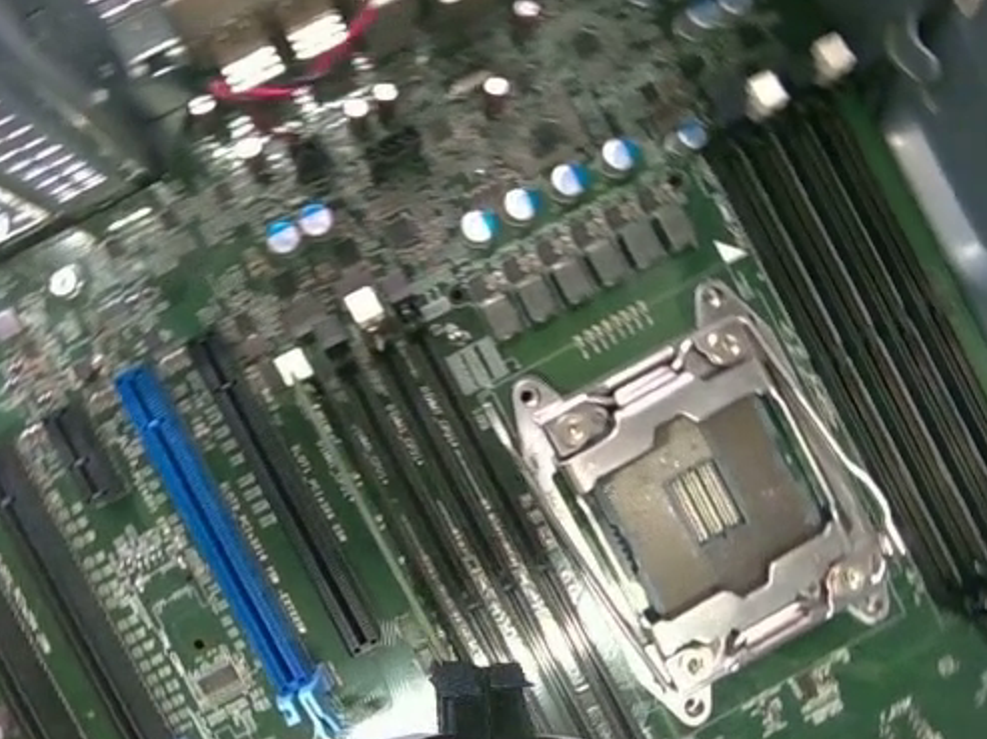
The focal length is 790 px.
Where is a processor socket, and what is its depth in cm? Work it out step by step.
Location: (693, 479)
Endpoints: (629, 366), (786, 638)
Size in the image = sqrt((786 - 629)**2 + (638 - 366)**2) = 314 px
True size ~ 8.3 cm
Distance from the camera = focal length * true size / size in the image = 790 * 8.3 / 314 = 20.9 cm
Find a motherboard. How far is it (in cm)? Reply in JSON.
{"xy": [547, 343], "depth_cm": 20.9}
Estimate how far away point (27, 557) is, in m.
0.19
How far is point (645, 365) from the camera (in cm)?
20.6
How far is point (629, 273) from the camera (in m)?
0.21
